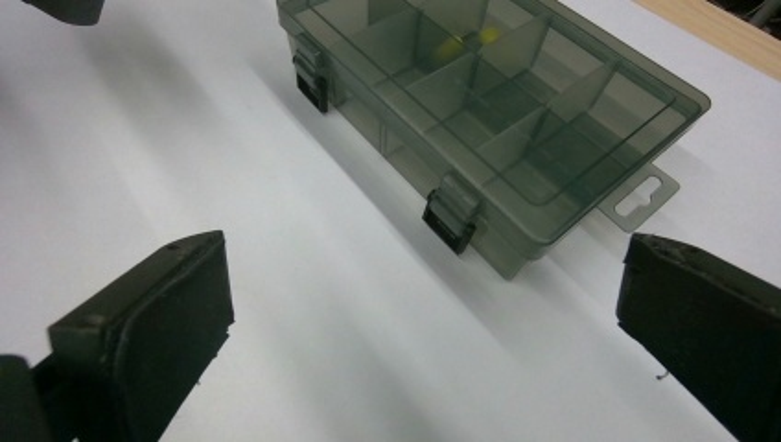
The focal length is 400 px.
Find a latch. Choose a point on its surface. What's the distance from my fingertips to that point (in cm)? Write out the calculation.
Where the fingertips would meet: pixel (421, 243), depth: about 11.2 cm
Latch: pixel (452, 212), depth: about 18.0 cm
Forward = object depth - fingertip depth = 18.0 - 11.2 = 6.8 cm
Right of the fingertips: about 1.9 cm
Down from the fingertips: about -1.0 cm
Total distance = sqrt(forward^2 + right^2 + down^2) = sqrt(6.8^2 + 1.9^2 + (-1.0)^2) = 7.1 cm
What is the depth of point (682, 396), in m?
0.172
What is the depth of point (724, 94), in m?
0.267
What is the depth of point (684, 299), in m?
0.076
